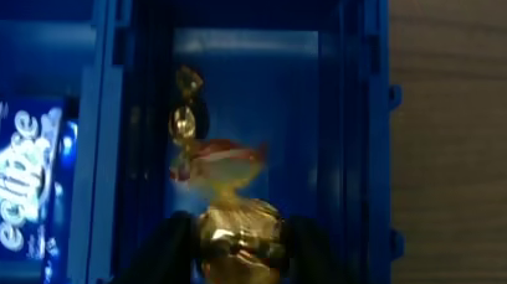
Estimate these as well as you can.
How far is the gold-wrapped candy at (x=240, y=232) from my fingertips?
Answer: 15 millimeters.
